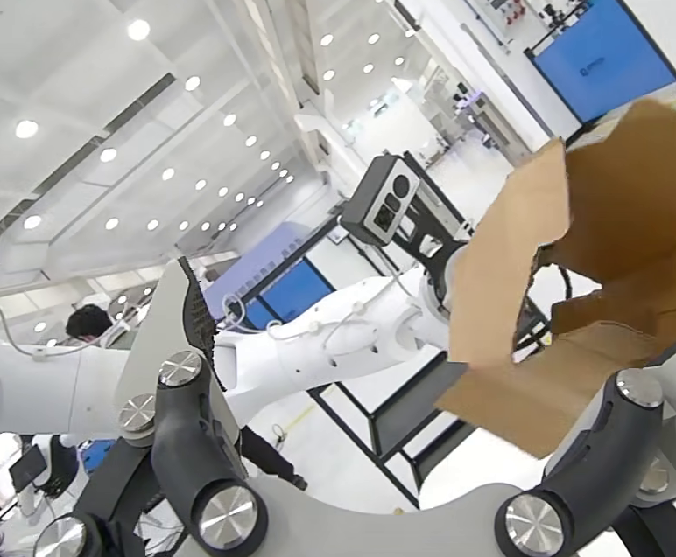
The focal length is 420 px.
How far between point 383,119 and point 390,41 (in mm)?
1310

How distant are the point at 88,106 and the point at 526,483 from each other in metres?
4.86

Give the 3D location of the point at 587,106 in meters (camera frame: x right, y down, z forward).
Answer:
(2.344, -1.632, 3.699)

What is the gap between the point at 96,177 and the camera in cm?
505.2

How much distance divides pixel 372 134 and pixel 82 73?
333.0 centimetres

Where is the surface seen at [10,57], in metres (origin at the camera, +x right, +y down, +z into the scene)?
(-2.493, -1.653, 3.216)

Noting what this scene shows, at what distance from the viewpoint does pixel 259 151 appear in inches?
256.32

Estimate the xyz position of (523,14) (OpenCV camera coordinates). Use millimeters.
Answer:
(1620, -2390, 3474)

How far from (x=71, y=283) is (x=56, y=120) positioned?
2649mm

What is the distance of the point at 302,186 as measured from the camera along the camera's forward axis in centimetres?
652.2

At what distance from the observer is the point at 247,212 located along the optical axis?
6.61 metres

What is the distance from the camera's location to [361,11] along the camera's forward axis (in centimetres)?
550.7

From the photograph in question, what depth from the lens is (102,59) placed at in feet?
12.46

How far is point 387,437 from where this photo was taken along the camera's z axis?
1.60 meters

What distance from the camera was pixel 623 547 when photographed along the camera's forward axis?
1.200 ft

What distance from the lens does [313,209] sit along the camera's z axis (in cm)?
645.5
